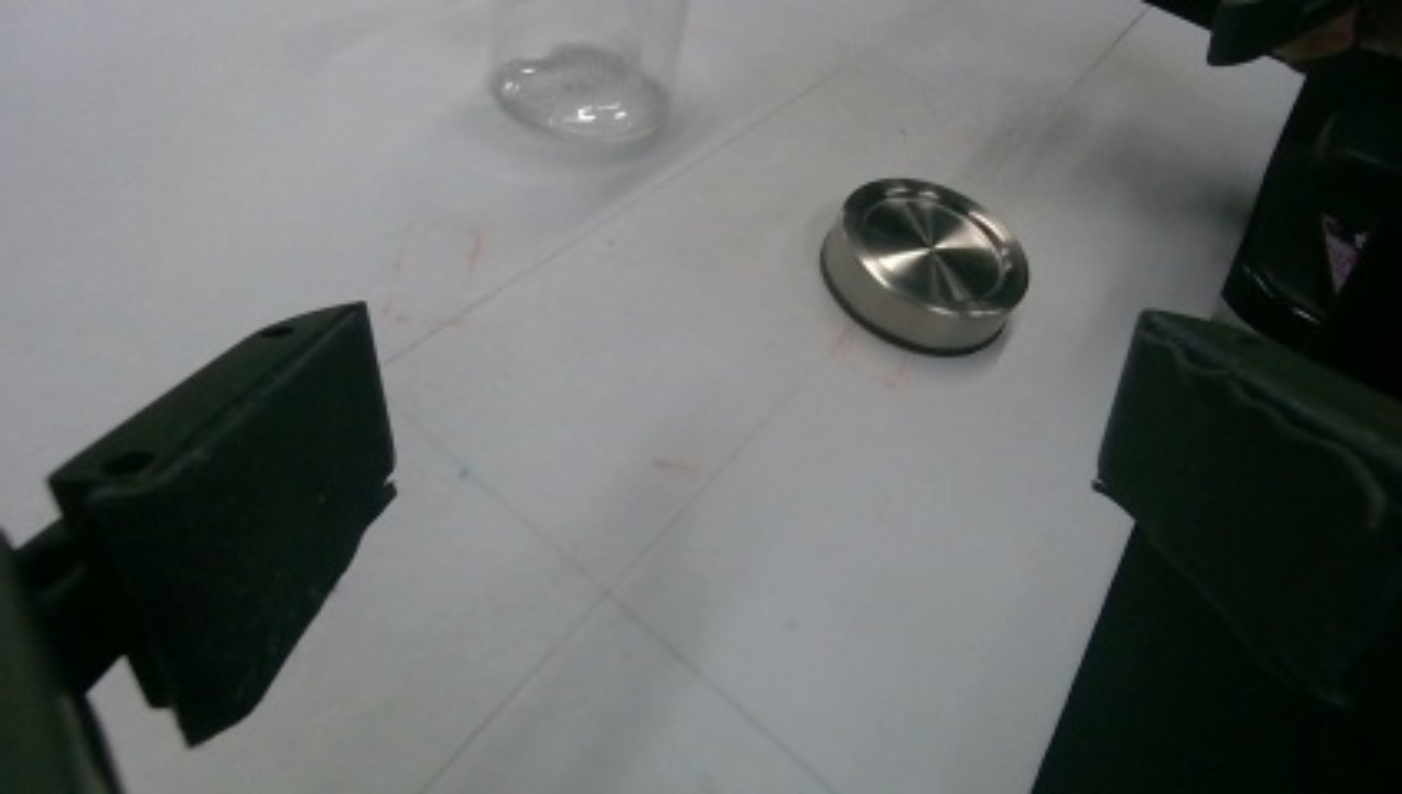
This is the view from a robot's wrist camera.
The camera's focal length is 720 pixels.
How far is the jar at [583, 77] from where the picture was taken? 10.8 inches
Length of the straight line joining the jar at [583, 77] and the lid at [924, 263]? 5.8 inches
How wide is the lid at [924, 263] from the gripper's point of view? 2.6 inches
